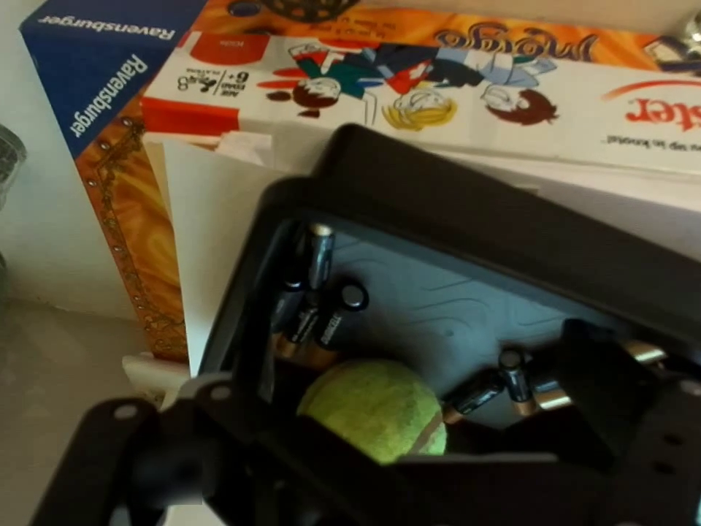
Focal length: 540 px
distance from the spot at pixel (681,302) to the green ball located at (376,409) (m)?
0.106 meters
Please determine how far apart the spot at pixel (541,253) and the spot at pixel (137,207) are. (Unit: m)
0.225 meters
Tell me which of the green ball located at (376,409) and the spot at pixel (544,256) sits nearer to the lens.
The spot at pixel (544,256)
